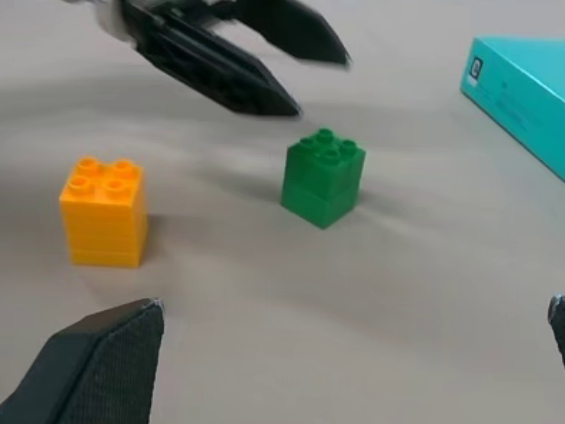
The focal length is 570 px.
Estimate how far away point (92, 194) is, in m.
0.244
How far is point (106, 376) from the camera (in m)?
0.074
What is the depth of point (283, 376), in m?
0.227
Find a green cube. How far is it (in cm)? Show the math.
Position in the image: (321, 183)
Opposite edges: (314, 223), (330, 130)
Span in the image = √((330 - 314)² + (223 - 130)²) = 94 px
Physical span ≈ 5.0 cm
Distance from the camera = focal length · physical span / span in the image = 570 · 5.0 / 94 = 30.3 cm
